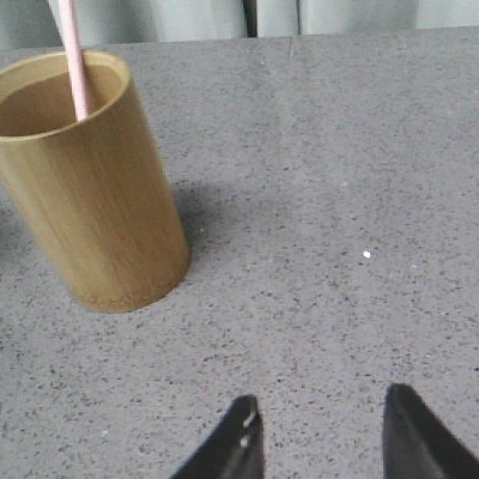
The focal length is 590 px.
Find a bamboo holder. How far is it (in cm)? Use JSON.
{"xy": [86, 182], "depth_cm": 28.4}
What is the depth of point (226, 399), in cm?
31.6
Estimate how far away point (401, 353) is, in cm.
32.9
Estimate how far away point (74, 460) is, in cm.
29.8
